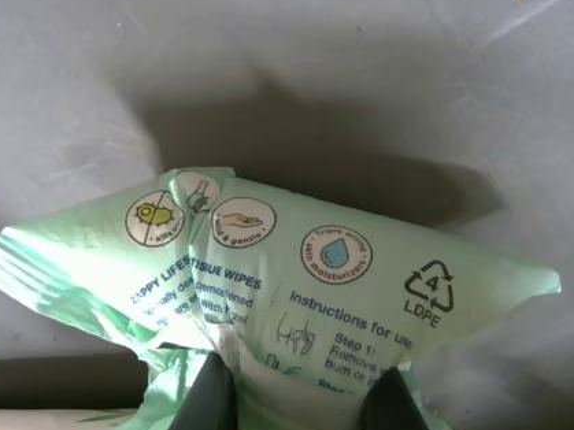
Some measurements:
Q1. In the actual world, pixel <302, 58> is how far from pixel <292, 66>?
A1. 3 millimeters

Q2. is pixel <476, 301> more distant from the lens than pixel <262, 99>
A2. no

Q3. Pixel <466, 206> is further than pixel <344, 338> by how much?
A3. 34 millimeters

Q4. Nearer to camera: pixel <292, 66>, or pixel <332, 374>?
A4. pixel <332, 374>

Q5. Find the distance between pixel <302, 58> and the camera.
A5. 106 millimeters

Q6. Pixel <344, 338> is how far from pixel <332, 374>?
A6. 7 millimeters

